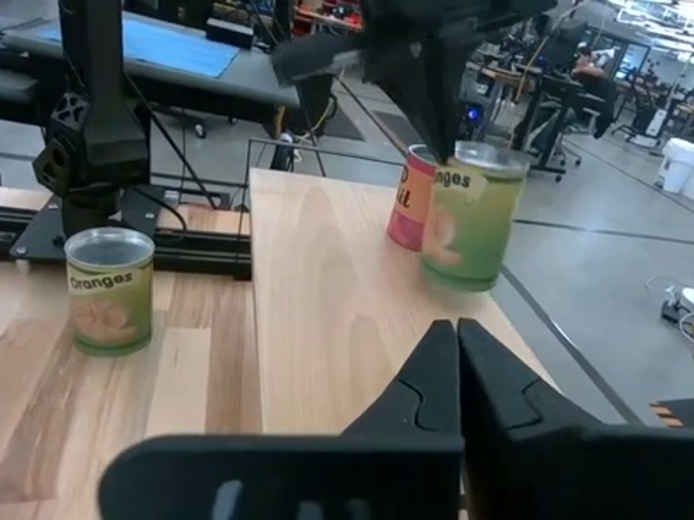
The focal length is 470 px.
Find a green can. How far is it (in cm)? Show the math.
Location: (474, 214)
Edge pixels: (452, 277), (488, 145)
Size in the image = sqrt((488 - 452)^2 + (277 - 145)^2) = 137 px
True size ≈ 10.5 cm
Distance = focal length * true size / size in the image = 470 * 10.5 / 137 = 36.0 cm
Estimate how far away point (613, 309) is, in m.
2.69
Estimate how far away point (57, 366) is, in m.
0.40
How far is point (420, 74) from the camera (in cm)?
29.7
